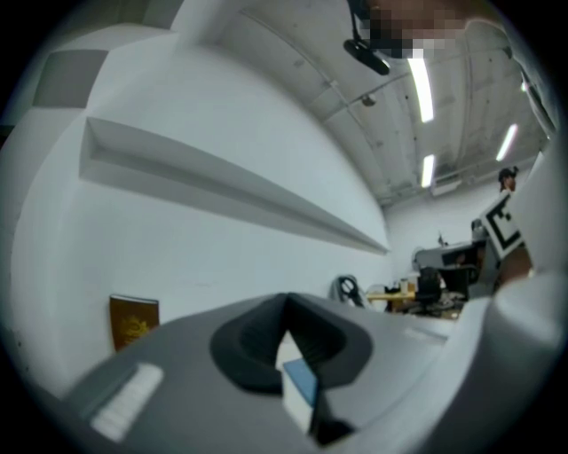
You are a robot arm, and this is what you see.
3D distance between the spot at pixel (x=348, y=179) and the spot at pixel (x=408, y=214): 382.7 cm
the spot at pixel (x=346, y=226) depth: 116.2 cm
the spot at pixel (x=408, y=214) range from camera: 345.5 cm
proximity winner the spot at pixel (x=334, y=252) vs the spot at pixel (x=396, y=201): The spot at pixel (x=334, y=252)
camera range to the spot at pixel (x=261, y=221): 66.2 cm
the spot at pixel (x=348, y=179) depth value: 151.3 cm
